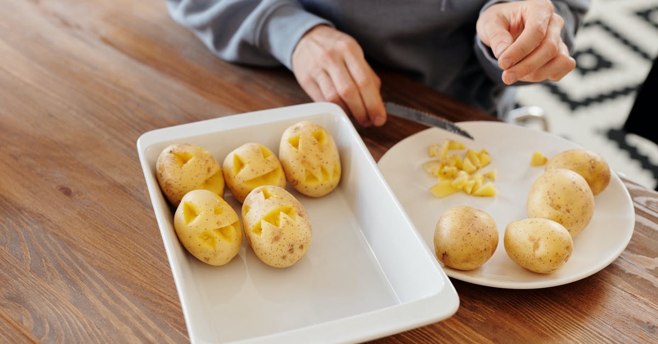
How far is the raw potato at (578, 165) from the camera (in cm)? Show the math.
Endpoints: (549, 158), (606, 187)
Real span ~ 8.8 cm
Apparent span = sqrt((606 - 549)**2 + (187 - 158)**2) = 64 px
Focal length ~ 580 px
Distance = focal length * real span / apparent span = 580 * 8.8 / 64 = 79.8 cm
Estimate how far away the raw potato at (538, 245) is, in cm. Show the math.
Endpoints: (503, 245), (573, 245)
Real span ~ 8.0 cm
Apparent span = 573 - 503 = 70 px
Distance = focal length * real span / apparent span = 580 * 8.0 / 70 = 66.3 cm
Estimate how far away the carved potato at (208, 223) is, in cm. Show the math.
Endpoints: (208, 190), (208, 264)
Real span ~ 8.5 cm
Apparent span = 264 - 190 = 74 px
Distance = focal length * real span / apparent span = 580 * 8.5 / 74 = 66.6 cm
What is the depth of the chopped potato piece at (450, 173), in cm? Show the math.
Endpoints: (437, 172), (459, 172)
Real span ~ 3.2 cm
Apparent span = 459 - 437 = 22 px
Distance = focal length * real span / apparent span = 580 * 3.2 / 22 = 84.4 cm
